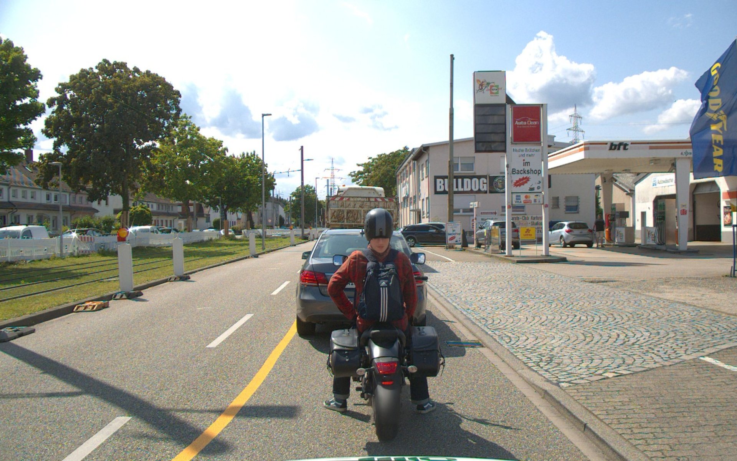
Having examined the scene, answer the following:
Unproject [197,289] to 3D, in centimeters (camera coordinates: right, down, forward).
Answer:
(-450, 150, 1572)

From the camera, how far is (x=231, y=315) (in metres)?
10.9

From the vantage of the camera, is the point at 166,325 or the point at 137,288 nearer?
the point at 166,325

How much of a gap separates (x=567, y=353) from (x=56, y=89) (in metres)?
41.3

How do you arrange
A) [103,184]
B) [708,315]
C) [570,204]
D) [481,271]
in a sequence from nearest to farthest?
[708,315]
[481,271]
[103,184]
[570,204]

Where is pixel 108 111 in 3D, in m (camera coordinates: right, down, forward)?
(-17.37, -7.15, 40.44)

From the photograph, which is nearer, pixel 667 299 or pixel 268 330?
pixel 268 330

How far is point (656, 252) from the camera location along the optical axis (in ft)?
94.3

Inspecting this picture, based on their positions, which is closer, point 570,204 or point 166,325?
point 166,325

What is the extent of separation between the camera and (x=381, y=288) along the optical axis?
4.51 meters

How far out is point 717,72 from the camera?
1692 centimetres

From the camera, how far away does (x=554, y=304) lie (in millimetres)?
11385

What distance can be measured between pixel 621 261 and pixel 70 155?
34184 mm

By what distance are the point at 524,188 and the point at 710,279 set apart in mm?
10846

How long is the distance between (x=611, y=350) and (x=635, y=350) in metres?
0.28

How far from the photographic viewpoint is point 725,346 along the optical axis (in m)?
7.27

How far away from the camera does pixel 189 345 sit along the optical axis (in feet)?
26.4

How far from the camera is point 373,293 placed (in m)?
4.58

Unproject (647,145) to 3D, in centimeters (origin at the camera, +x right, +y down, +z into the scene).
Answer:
(1263, -357, 2868)

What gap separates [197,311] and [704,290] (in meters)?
10.4

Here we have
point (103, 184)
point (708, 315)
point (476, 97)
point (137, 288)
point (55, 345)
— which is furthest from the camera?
point (103, 184)

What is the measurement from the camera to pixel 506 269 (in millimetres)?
19692

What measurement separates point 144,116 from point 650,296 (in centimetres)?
3745
